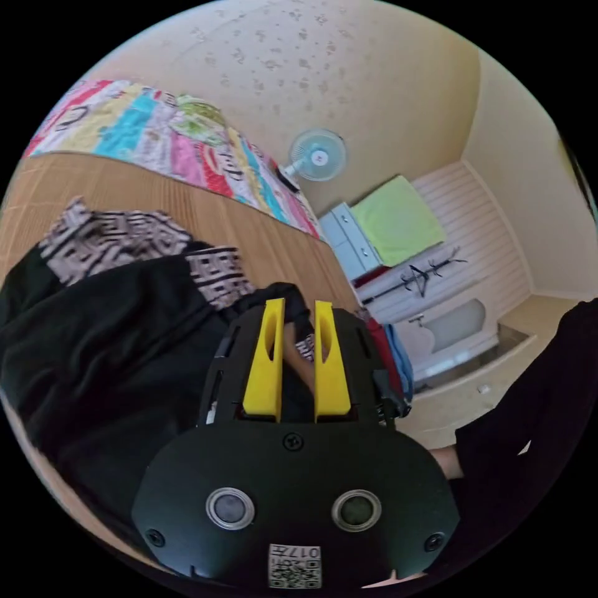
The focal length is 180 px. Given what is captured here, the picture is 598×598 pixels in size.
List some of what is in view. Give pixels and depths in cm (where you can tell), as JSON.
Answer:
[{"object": "colourful quilt", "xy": [156, 131]}, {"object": "fan", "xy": [316, 152], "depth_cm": 96.9}, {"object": "mat", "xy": [260, 194], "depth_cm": 73.0}, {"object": "black cloth", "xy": [112, 349]}, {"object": "green cloth", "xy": [392, 218], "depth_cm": 212.7}]

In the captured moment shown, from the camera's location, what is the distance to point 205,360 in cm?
24.6

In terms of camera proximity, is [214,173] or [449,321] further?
[449,321]

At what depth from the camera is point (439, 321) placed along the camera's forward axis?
2092 mm

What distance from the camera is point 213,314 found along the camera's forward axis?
11.18 inches

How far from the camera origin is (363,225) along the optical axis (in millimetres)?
2341

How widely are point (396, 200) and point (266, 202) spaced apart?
89.43 inches

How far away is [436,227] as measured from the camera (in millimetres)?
1830

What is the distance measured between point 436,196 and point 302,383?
10.744 feet

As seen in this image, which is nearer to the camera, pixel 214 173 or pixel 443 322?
pixel 214 173

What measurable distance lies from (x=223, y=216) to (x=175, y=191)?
0.161 metres

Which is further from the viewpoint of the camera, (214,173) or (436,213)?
(436,213)

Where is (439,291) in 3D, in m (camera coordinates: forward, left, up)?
(2.103, -2.038, 0.220)

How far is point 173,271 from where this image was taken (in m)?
0.248

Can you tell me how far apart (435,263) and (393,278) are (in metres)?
0.697

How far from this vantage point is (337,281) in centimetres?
103.9

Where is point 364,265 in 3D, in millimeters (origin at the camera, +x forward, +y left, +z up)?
(2188, -842, 541)

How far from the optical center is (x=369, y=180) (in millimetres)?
1951
